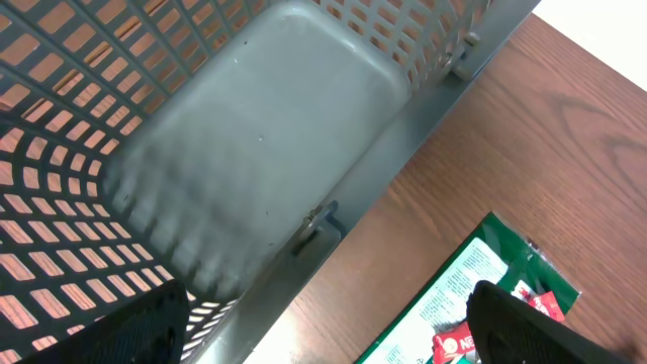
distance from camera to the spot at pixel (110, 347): 6 centimeters
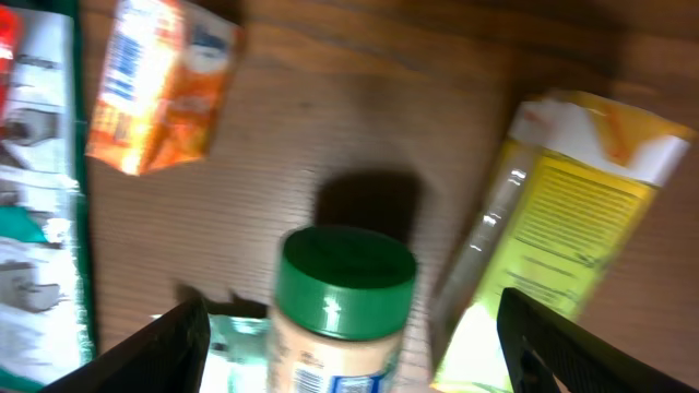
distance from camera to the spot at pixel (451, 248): 19 centimeters
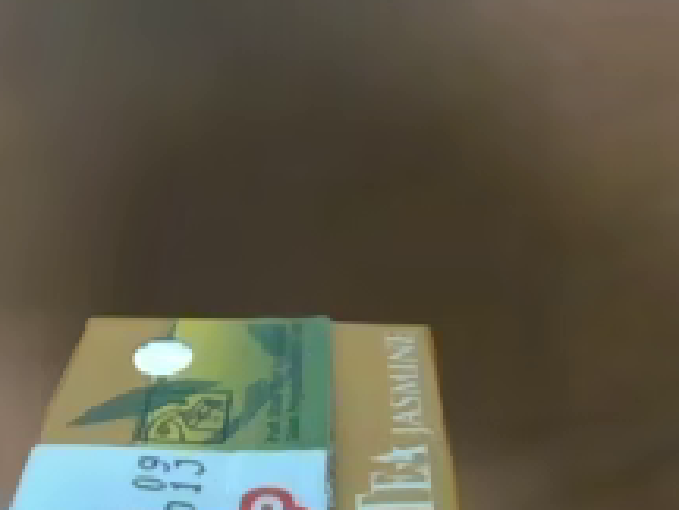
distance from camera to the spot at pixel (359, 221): 27 centimeters
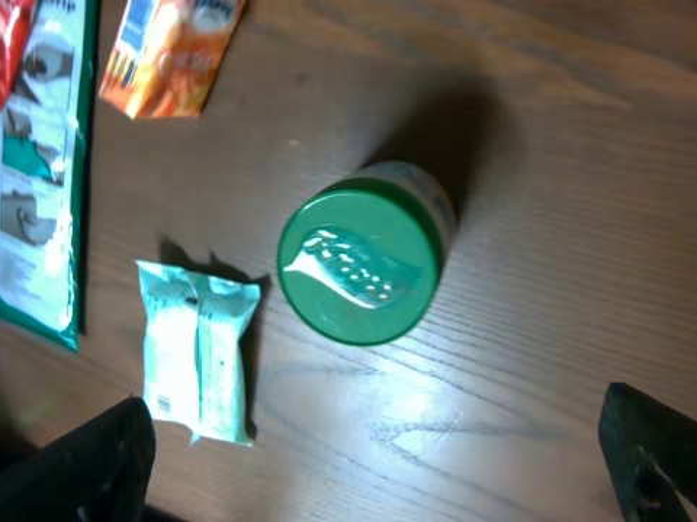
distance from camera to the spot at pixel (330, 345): 30 centimeters
